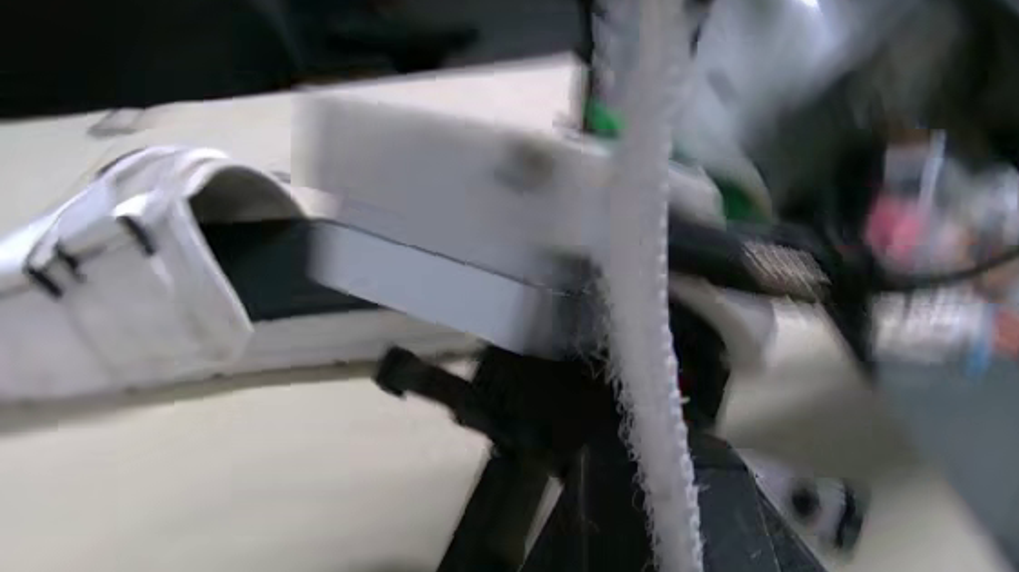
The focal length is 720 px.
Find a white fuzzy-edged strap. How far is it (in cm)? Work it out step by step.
Location: (118, 300)
Edges: (130, 155), (130, 387)
Apparent span = 387 - 155 = 232 px
Real span ≈ 8.9 cm
Distance from the camera = focal length * real span / apparent span = 720 * 8.9 / 232 = 27.6 cm
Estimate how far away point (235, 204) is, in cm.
30.9
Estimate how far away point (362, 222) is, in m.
0.107
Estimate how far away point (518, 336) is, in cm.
10.3
